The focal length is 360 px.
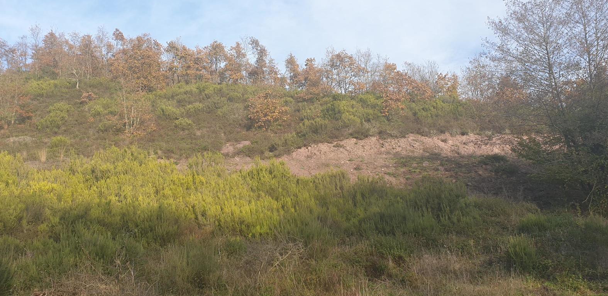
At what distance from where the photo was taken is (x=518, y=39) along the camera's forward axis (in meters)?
11.3

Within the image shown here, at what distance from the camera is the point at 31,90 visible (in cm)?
2694

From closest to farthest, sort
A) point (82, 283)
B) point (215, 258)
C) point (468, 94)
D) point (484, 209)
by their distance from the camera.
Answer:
point (82, 283), point (215, 258), point (484, 209), point (468, 94)

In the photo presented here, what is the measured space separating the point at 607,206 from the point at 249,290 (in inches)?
369

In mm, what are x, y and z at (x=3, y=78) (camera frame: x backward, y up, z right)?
(-25884, 5109, -22010)

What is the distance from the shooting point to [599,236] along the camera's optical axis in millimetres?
6633

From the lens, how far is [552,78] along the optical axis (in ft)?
35.0

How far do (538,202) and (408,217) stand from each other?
5660mm

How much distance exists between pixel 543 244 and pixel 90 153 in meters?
16.8

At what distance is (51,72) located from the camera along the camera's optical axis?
37120 mm

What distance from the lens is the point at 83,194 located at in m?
9.12

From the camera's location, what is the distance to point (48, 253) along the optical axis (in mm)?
5322

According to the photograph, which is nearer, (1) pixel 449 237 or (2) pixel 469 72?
(1) pixel 449 237

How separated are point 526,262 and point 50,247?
752cm

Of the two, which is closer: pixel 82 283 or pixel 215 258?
pixel 82 283

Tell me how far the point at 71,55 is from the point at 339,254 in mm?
41357

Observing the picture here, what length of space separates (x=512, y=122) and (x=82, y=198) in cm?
1233

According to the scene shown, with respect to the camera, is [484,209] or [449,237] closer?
[449,237]

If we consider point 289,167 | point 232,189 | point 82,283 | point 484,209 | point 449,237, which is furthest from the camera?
point 289,167

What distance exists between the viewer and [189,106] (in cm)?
2328

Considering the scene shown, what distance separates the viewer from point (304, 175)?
13.4m

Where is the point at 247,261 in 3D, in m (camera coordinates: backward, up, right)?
(-5.79, -1.81, -0.91)

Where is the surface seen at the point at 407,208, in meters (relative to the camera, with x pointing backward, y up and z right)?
(-8.72, -1.45, 2.52)
